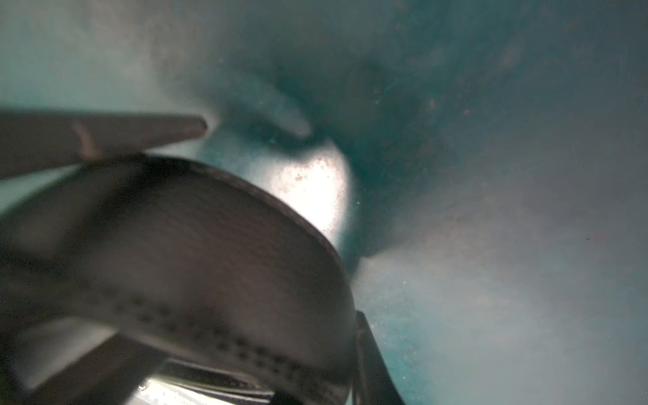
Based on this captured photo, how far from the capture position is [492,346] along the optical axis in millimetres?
126

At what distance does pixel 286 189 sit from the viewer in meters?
0.110

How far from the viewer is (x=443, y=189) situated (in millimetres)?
94

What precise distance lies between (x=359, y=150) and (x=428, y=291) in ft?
0.259

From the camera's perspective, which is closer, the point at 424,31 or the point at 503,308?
the point at 424,31

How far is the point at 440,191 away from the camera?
0.312 ft

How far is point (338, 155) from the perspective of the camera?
0.097 m

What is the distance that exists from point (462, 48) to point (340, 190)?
6.4 cm

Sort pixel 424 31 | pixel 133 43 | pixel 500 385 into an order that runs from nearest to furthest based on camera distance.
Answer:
pixel 424 31 < pixel 133 43 < pixel 500 385

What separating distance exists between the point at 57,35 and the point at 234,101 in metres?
0.085

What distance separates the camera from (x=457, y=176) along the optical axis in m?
0.091

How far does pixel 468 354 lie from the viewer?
0.132 meters

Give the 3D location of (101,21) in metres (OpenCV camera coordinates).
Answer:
(-0.094, -0.069, 0.094)

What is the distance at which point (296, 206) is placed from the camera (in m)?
0.113

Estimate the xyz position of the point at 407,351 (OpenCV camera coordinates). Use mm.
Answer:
(50, 89, 142)

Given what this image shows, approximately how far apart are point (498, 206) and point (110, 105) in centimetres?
18.3

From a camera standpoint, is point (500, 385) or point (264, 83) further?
point (500, 385)
